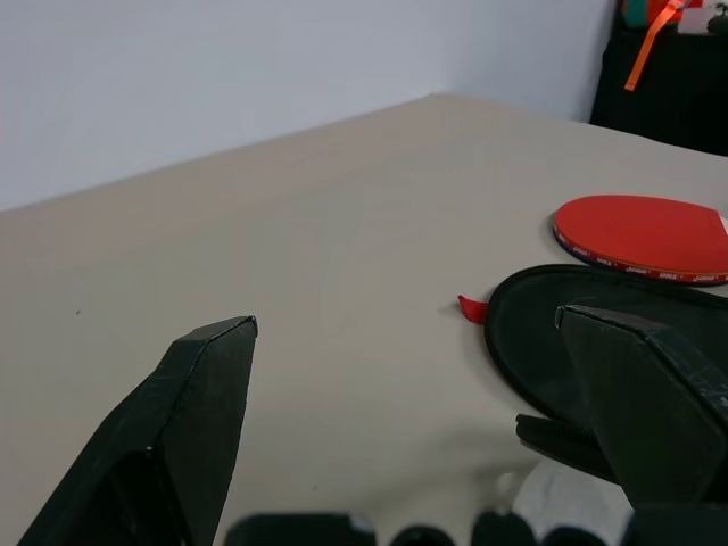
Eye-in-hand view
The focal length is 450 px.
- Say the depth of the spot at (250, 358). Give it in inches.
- Around 4.0in.
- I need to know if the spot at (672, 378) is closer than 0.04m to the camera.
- Nope.
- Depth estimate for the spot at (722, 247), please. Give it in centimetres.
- Around 37.7cm.
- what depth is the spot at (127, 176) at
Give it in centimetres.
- Around 59.6cm.
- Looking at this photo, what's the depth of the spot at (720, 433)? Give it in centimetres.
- Around 5.9cm.
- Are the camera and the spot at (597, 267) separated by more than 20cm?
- Yep.
